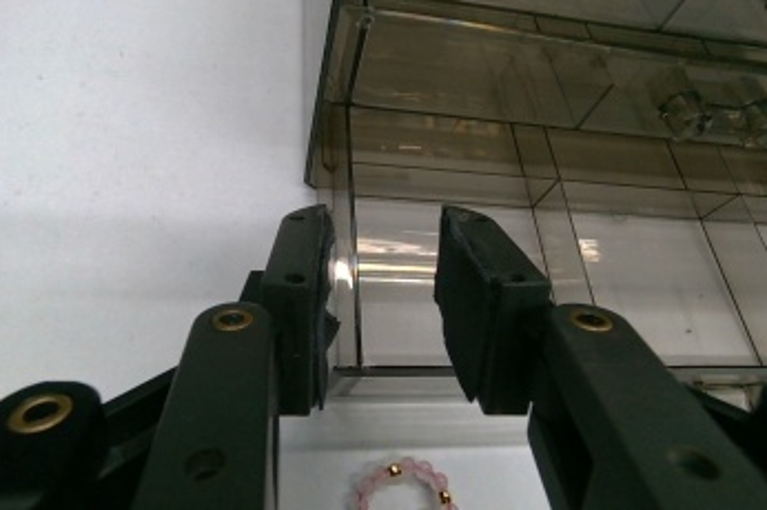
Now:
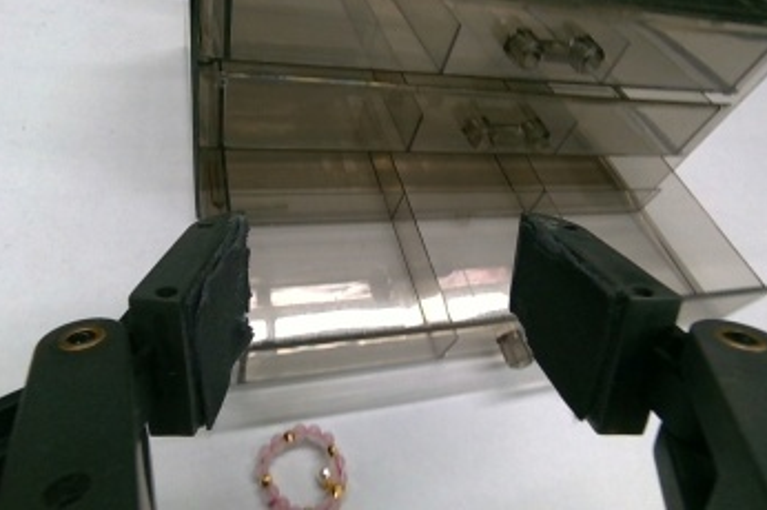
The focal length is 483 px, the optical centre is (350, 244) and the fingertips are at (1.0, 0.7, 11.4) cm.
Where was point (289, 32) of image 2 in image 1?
out of view
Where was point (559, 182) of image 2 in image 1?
[744, 180]
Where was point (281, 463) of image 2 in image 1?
[381, 498]
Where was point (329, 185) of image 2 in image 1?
[462, 157]
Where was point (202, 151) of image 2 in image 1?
[325, 105]
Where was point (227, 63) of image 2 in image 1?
out of view
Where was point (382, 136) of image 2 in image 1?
[547, 106]
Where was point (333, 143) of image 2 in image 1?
[482, 108]
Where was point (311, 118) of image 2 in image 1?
[464, 76]
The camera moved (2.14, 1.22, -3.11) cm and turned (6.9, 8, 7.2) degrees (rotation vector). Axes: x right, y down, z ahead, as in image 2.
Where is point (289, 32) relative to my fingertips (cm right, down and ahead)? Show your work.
Same point in image 1: out of view, so can't triangulate
Depth ≈ 14.0 cm
Right of the camera = (x − centre x) × depth ÷ focal length = (289 − 350) × 14.0 ÷ 483 = -1.8 cm
Down from the camera = (y − centre y) × depth ÷ focal length = (32 − 244) × 14.0 ÷ 483 = -6.1 cm
From the fingertips = (right, down, depth) − fingertips = (-1.8, -6.1, 14.0) − (1.0, 0.7, 11.4) = (-2.8, -6.8, 2.6) cm
Is that point where the fingertips would close? no
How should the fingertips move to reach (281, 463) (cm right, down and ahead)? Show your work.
Same point in image 1: (381, 498)
Lens distortion: small
With the camera's turn undone = (381, 498) rotated by (-6.9, -8, -7.2) degrees = (351, 574)
Disparity in y = 574 − 463 = 111 px
Pixels from centre = 574 − 244 = 330 px
Depth = (focal length × move down − pixels from centre × move ahead) ÷ disparity = (483 × 1.22 − 330 × (-3.11)) ÷ 111 = (589.26 − (-1026.3)) ÷ 111 = 1615.56 ÷ 111 = 14.6 cm
Right of the camera = (x − centre x) × depth ÷ focal length = (281 − 350) × 14.6 ÷ 483 = -2.1 cm
Down from the camera = (y − centre y) × depth ÷ focal length = (463 − 244) × 14.6 ÷ 483 = 6.6 cm
From the fingertips = (right, down, depth) − fingertips = (-2.1, 6.6, 14.6) − (1.0, 0.7, 11.4) = (-3.1, 5.9, 3.2) cm
Is that point where the fingertips would close? no
